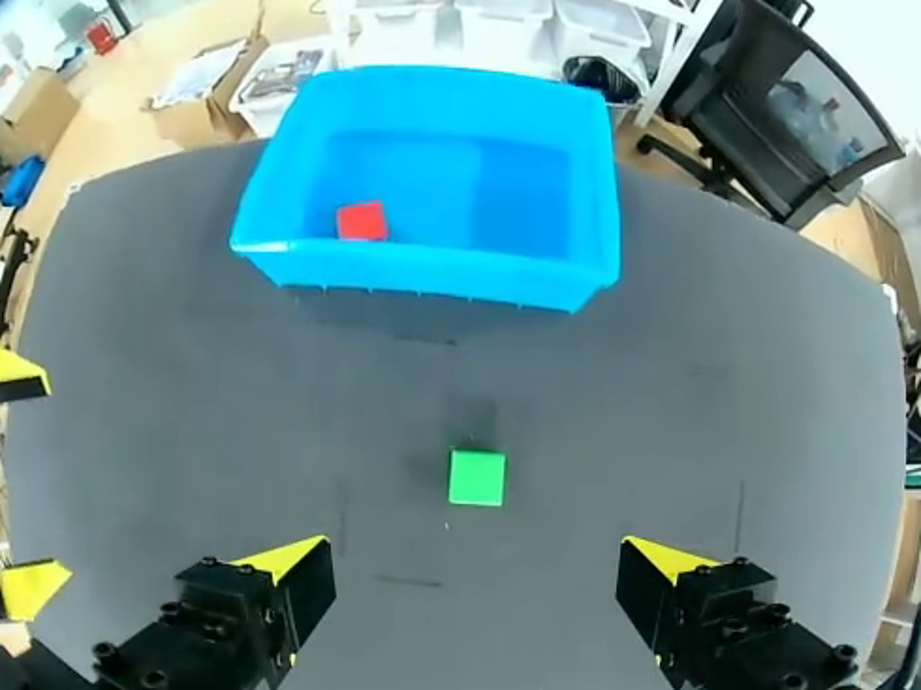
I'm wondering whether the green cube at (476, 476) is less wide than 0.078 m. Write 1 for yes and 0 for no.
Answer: 1
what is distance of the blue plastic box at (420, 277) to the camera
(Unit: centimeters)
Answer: 22.6
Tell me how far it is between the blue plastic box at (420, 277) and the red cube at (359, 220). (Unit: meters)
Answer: 0.059
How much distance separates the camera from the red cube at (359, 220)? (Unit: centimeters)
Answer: 22.6
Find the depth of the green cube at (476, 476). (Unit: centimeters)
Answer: 21.8
